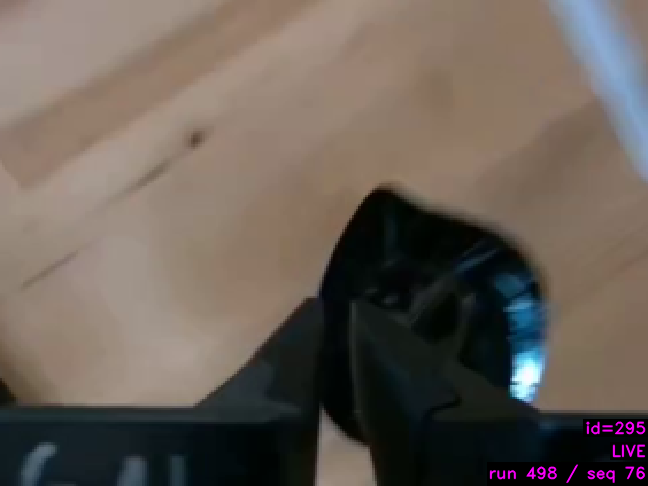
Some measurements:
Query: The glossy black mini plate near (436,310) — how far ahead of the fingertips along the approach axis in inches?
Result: 2.8 in
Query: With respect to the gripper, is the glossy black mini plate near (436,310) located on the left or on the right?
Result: right
